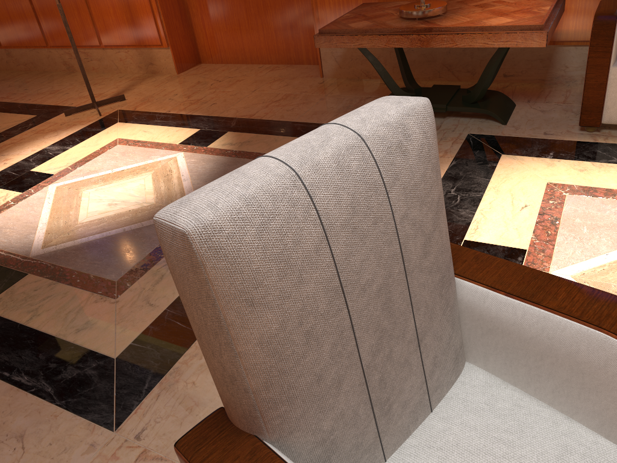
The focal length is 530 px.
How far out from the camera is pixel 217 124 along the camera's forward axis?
3.73 metres

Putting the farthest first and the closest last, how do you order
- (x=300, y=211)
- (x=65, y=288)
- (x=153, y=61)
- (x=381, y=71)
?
(x=153, y=61) → (x=381, y=71) → (x=65, y=288) → (x=300, y=211)

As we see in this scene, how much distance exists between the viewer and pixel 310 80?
429 centimetres

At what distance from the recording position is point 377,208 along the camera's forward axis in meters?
0.88

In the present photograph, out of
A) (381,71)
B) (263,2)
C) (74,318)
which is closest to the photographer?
(74,318)

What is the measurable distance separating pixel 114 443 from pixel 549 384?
1221 millimetres

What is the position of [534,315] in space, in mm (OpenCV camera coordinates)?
(426, 199, 1008)

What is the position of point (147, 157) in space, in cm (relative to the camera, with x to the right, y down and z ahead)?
(-102, -34, 340)

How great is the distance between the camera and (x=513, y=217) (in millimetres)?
2274

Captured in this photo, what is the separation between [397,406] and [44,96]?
498cm

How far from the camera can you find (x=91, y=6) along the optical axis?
197 inches

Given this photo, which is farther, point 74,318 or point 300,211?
point 74,318

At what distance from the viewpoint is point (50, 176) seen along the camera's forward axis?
11.0 feet

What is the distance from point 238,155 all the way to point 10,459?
79.4 inches

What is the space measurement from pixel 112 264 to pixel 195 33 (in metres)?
3.30

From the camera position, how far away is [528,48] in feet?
11.4

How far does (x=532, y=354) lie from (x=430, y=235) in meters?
0.32

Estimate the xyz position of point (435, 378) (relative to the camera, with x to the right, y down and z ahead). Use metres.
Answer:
(0.26, 0.34, 1.08)

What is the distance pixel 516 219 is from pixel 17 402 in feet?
6.57

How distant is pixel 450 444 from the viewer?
1.01 meters

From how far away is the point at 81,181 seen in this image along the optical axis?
3.22m

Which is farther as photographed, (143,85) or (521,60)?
(143,85)

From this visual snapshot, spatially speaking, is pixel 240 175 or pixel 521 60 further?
pixel 521 60
